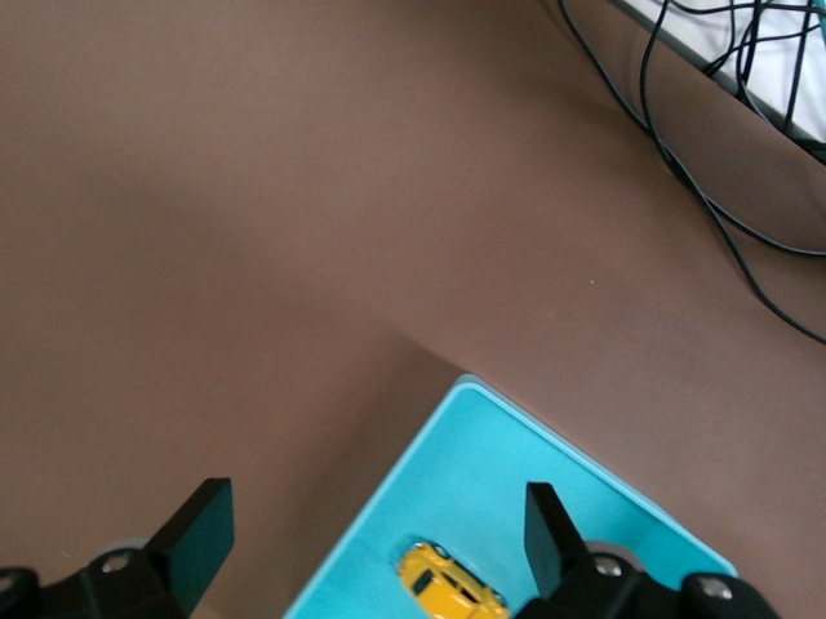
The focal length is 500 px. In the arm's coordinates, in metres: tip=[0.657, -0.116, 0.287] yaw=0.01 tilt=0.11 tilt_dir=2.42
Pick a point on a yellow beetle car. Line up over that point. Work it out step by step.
Yellow beetle car: at (445, 589)
Where the gripper would land: (427, 364)
Offset right in the picture ≈ 0.016 m
Offset up in the picture ≈ -0.194 m
Picture right, in the arm's axes = (cos(yaw), sin(yaw)) = (cos(0.01), sin(0.01)) = (1.000, 0.010)
Picture up, in the arm's axes = (-sin(yaw), cos(yaw)) = (-0.010, 1.000)
Move = offset right × picture right + offset up × picture up = 0.016 × (1.000, 0.010) + (-0.194) × (-0.010, 1.000) = (0.018, -0.194) m
Target = tip + move = (0.657, -0.116) + (0.018, -0.194) = (0.675, -0.310) m
Distance to move = √(0.018² + (-0.194)²) = 0.195 m
Lined up already (within 0.02 m)? 0.195 ≥ 0.02, so no
